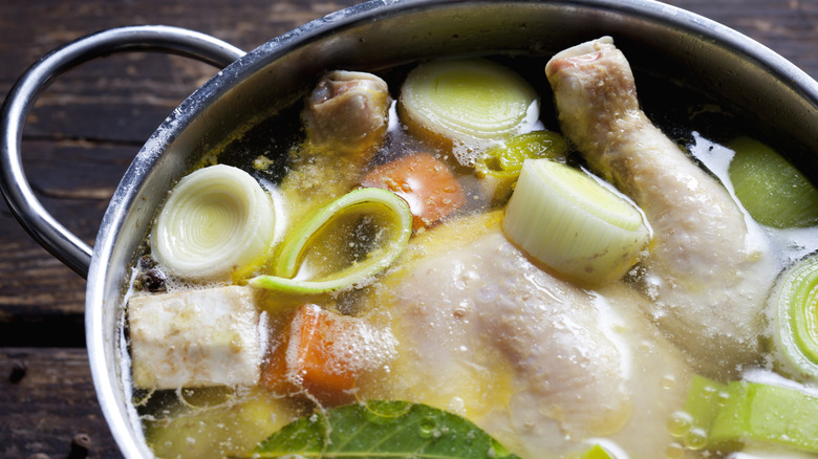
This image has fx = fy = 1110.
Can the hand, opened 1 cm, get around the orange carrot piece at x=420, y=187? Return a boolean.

False

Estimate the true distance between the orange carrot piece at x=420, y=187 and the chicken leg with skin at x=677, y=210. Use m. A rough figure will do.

0.07 m.

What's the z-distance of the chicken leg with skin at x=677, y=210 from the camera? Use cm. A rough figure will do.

30 cm.

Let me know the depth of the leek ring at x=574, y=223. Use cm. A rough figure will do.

29 cm.

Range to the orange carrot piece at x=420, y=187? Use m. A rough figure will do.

0.32 m.

